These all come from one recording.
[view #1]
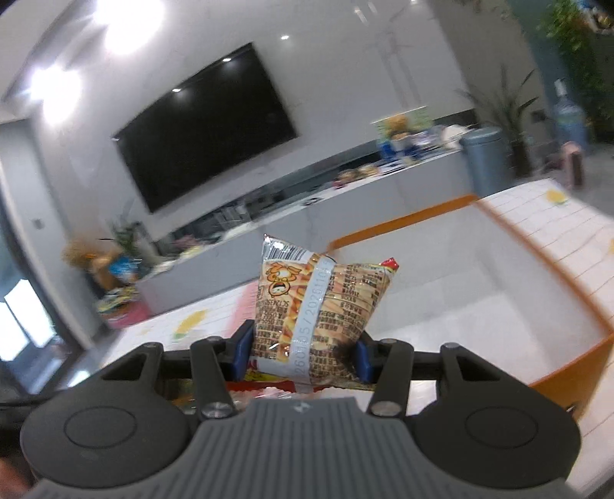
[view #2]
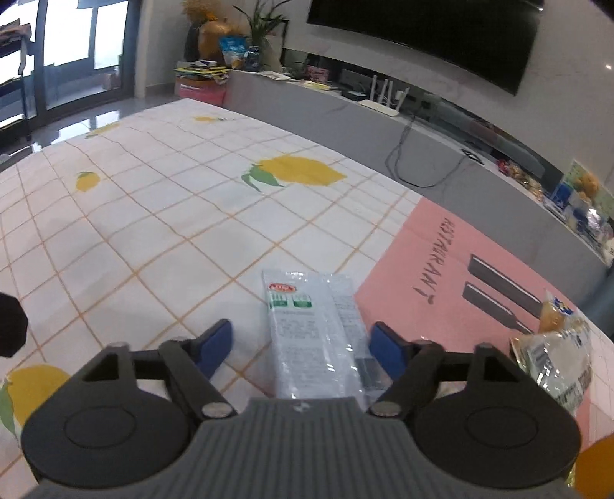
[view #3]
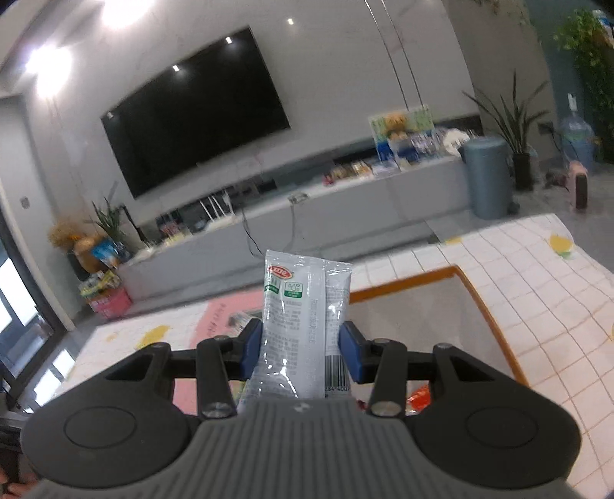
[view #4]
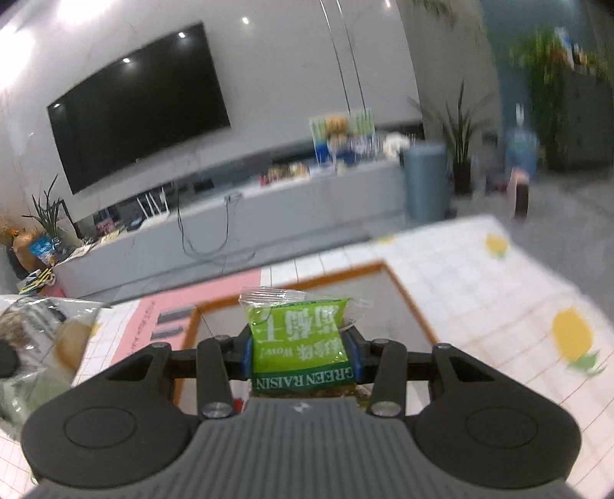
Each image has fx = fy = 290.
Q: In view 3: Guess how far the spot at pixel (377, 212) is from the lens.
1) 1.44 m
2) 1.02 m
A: 1
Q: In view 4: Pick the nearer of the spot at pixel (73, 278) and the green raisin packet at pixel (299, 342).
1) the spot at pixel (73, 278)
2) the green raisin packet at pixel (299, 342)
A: 2
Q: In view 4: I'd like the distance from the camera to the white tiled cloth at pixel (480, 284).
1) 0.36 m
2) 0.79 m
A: 1
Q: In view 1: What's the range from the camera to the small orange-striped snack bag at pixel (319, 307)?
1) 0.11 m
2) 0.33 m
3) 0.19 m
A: 1
